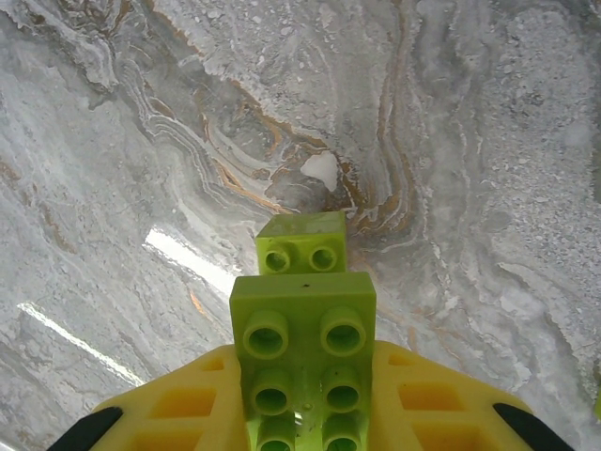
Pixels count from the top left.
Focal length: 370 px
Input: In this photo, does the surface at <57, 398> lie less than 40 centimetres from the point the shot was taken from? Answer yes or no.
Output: Yes
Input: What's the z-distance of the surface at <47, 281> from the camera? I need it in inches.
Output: Roughly 9.2 inches.
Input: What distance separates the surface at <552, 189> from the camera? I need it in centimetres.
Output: Estimated at 18.7 centimetres.
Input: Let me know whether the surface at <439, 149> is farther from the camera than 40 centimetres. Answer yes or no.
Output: No
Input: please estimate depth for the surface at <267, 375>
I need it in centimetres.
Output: The depth is 8.1 centimetres.
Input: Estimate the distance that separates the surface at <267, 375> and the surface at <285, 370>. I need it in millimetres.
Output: ~4 millimetres
